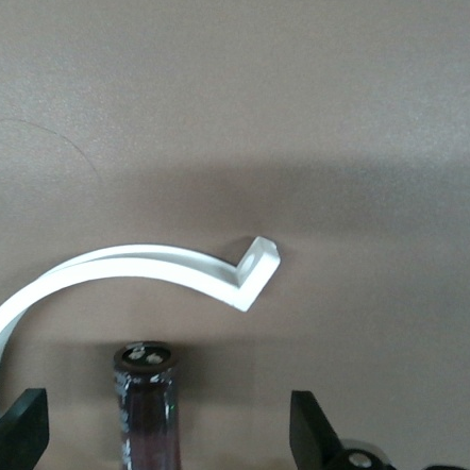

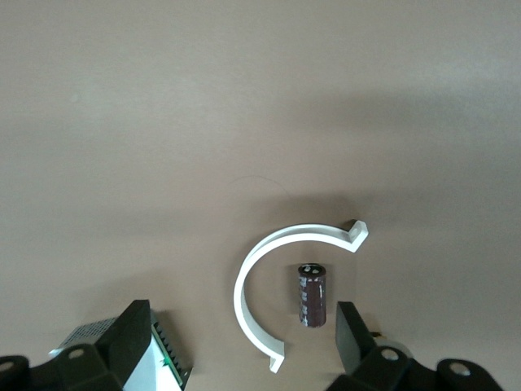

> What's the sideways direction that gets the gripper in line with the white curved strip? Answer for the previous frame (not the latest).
left
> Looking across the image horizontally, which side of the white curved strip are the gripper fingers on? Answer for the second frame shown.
left
